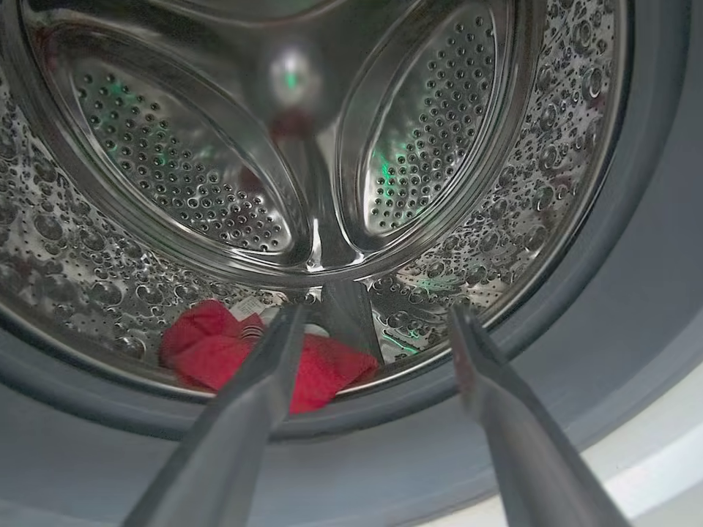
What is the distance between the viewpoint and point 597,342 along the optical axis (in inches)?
5.19

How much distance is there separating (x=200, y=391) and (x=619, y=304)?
20.7 cm

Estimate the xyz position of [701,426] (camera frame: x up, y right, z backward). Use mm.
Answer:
(-68, 146, -134)

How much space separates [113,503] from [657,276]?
227 millimetres

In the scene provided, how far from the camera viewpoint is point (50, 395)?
0.170m

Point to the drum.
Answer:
(192, 168)

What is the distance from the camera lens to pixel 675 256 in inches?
4.23

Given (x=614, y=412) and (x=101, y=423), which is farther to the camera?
(x=101, y=423)

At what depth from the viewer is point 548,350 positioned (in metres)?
0.153

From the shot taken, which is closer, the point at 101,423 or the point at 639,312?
the point at 639,312

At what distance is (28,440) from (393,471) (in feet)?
0.503

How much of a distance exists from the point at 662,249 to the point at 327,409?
17.4 cm

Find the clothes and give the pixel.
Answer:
(214, 351)

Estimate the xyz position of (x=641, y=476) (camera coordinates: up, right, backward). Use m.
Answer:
(-0.100, 0.134, -0.153)

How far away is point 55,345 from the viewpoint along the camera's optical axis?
0.617ft

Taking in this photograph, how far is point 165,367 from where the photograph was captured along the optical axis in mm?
215

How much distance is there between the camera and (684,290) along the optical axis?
104 mm

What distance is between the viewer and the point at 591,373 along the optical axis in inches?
5.19
